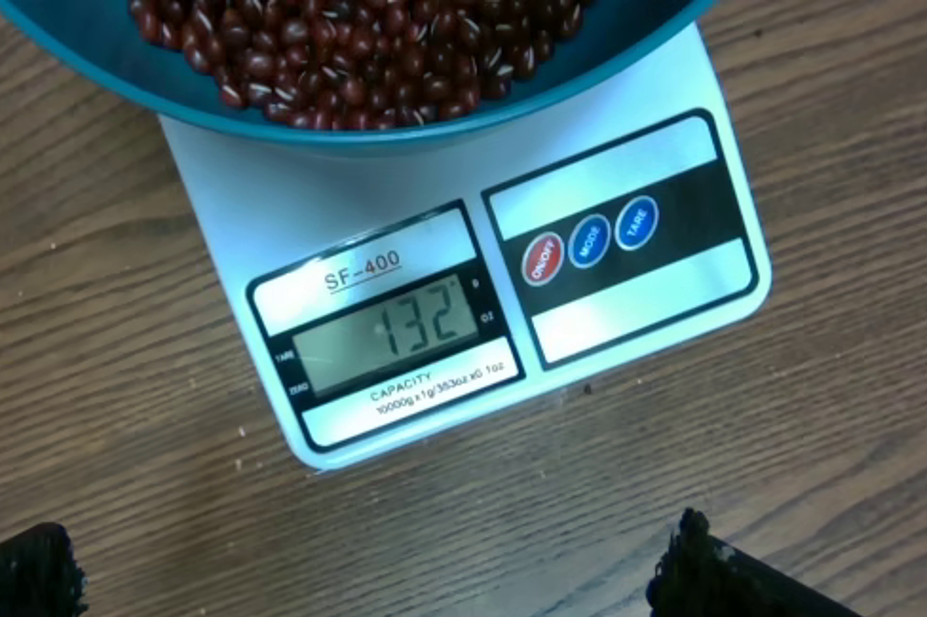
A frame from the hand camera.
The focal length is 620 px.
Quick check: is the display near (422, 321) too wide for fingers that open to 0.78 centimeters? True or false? True
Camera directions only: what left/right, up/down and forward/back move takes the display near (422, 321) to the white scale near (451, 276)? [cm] Right by 0.8 centimeters; up by 1.3 centimeters; back by 0.2 centimeters
